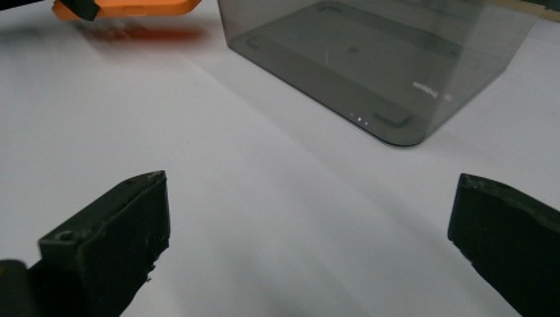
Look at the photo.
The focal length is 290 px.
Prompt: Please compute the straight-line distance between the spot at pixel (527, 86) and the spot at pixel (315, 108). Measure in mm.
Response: About 174 millimetres apart.

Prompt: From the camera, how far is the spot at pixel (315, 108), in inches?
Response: 8.9 inches from the camera.

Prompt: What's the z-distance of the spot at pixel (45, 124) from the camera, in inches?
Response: It's roughly 9.4 inches from the lens.

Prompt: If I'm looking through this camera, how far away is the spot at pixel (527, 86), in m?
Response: Roughly 0.231 metres.

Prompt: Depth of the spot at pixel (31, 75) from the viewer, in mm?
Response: Somewhere near 294 millimetres.

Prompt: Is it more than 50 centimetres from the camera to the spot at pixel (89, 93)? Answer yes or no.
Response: No

